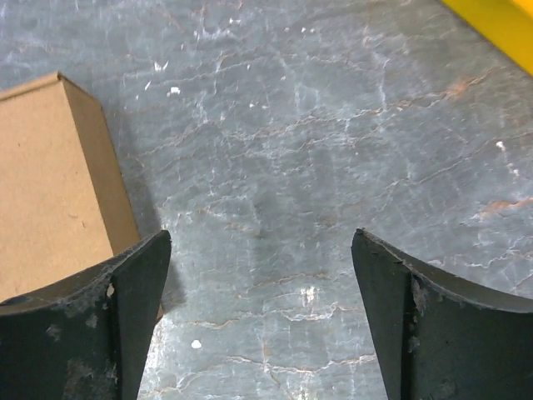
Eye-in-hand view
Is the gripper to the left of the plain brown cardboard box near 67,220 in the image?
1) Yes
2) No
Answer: 2
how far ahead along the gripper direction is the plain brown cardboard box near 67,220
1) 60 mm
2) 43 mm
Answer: 2
